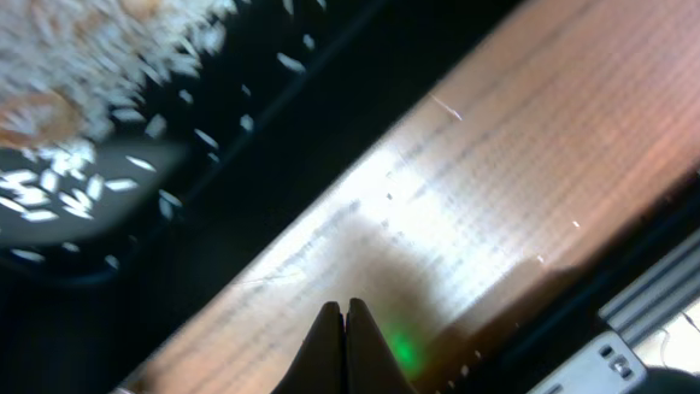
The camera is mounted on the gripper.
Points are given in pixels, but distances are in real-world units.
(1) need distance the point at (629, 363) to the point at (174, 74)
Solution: Approx. 0.241 m.
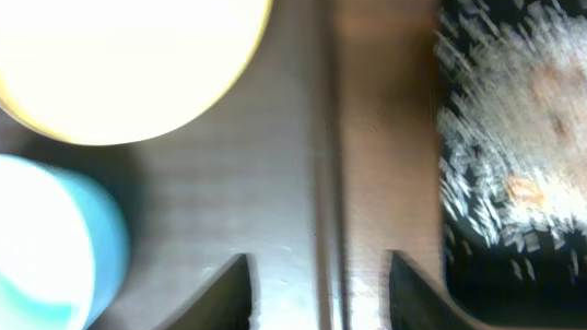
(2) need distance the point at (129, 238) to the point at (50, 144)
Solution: Approx. 0.082 m.
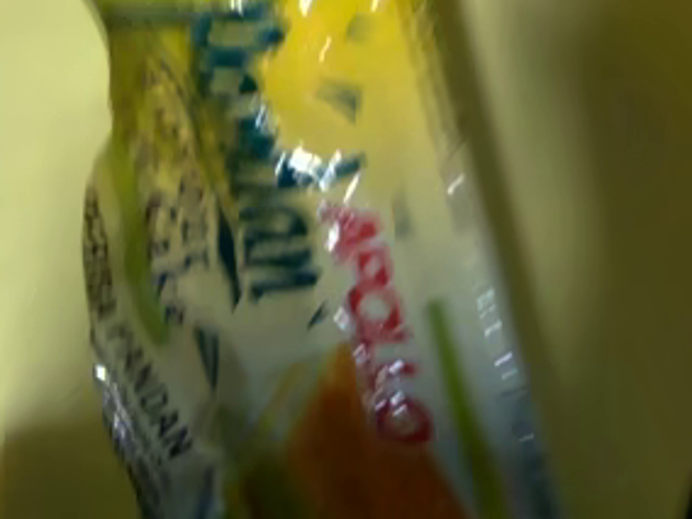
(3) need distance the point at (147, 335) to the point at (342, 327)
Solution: Approx. 0.025 m.
